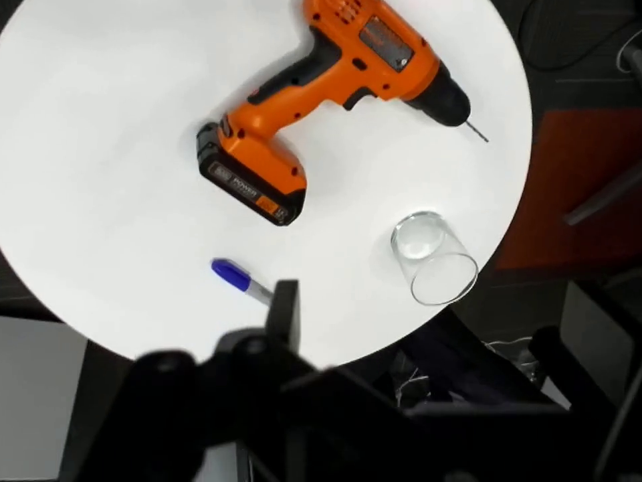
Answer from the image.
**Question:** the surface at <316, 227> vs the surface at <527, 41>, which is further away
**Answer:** the surface at <527, 41>

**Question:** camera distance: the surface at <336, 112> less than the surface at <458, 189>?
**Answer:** yes

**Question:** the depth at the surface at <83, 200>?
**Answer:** 519 millimeters

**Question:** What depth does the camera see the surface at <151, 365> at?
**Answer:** 106 millimeters

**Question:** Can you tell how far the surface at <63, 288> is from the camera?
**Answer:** 581 millimeters

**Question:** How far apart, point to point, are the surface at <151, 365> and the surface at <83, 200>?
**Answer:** 467 millimeters

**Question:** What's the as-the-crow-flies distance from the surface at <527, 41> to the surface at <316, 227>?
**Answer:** 928 millimeters

